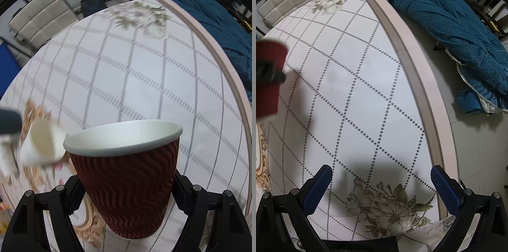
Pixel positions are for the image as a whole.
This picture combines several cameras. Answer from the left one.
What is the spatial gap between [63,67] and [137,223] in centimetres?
26.7

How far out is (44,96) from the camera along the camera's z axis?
200 millimetres

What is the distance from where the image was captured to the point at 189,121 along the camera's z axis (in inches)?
6.23

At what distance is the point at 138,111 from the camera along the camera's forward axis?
170mm

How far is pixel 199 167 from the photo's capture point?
0.502 ft

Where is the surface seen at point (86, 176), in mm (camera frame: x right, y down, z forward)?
(-23, 29, 61)

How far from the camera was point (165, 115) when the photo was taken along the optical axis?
0.164m

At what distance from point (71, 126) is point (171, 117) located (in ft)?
0.525

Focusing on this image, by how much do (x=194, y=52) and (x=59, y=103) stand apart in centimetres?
26.4

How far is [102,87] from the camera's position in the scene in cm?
18.0

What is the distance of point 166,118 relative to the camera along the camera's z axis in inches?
6.46

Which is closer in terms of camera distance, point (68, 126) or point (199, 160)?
point (199, 160)

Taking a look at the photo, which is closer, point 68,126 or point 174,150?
point 174,150

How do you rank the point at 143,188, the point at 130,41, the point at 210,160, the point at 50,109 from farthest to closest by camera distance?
the point at 50,109 > the point at 130,41 > the point at 210,160 > the point at 143,188

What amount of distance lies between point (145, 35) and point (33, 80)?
0.892ft

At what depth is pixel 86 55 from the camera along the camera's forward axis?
0.187 meters

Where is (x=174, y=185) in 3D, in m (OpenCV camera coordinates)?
(0.040, 0.048, 0.082)
